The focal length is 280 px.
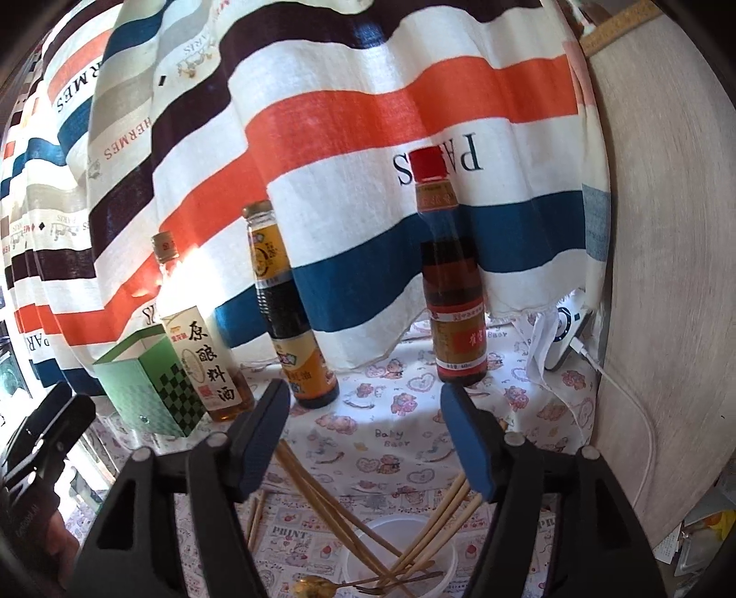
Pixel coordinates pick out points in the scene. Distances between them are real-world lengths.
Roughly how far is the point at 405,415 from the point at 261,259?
218 mm

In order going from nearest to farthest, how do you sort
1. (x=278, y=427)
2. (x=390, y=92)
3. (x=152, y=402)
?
(x=278, y=427), (x=390, y=92), (x=152, y=402)

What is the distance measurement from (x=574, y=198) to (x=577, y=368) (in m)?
0.19

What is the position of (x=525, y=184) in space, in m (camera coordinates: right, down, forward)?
(0.140, -0.111, 0.201)

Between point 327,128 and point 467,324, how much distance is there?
0.737 feet

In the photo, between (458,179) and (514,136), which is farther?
(458,179)

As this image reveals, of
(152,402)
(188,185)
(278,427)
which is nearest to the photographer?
(278,427)

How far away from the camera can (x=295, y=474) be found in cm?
18.5

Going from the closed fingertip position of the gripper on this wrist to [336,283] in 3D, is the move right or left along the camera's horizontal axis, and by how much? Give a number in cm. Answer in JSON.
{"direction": "left", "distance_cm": 2.6}

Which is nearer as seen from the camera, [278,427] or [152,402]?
[278,427]

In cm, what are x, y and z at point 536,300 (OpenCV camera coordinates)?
(16.8, -1.0, 24.0)

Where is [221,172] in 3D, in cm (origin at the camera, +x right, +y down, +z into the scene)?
(-16.3, -15.5, 25.9)

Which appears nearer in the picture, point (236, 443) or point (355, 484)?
point (236, 443)

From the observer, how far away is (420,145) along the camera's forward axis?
25.4cm

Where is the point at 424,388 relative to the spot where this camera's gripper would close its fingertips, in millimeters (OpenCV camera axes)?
(66, 53, 181)

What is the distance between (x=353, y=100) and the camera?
0.20 m

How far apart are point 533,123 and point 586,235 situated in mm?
116

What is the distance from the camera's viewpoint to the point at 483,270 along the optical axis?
10.05 inches

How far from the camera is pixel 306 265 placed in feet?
0.75

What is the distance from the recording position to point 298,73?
16.6 cm

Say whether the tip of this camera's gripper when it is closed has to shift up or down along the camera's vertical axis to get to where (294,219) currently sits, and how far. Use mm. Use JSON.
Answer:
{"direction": "up", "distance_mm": 109}

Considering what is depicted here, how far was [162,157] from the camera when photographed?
238 millimetres

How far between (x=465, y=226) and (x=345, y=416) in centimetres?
23.7

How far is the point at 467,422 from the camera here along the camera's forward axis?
3.61 inches

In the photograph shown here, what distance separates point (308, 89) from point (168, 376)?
36.2cm

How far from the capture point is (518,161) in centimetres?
19.3

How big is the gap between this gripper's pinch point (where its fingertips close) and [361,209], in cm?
15.5
